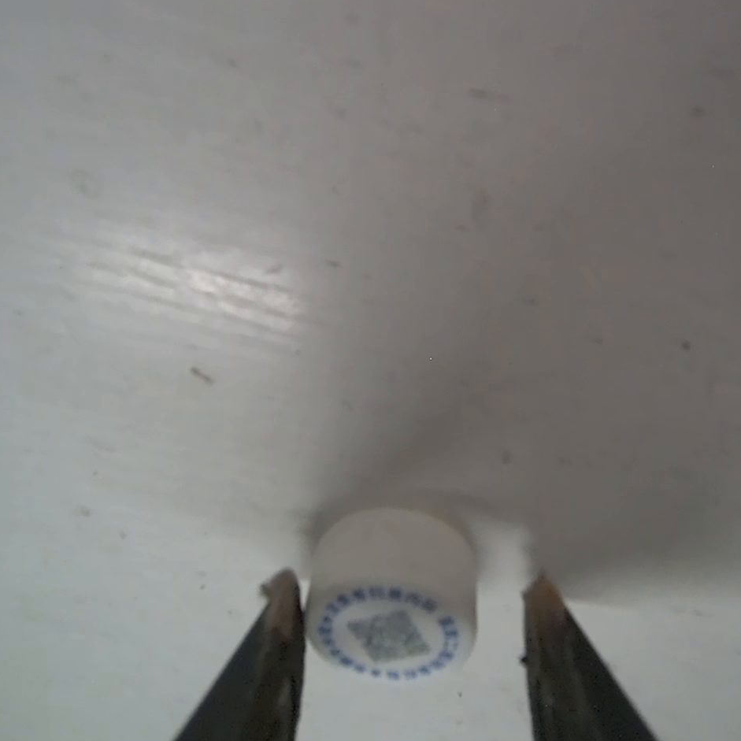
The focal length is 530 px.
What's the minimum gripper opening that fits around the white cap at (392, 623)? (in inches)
It measures about 1.1 in.

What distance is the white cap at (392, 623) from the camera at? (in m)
Maybe 0.084 m.

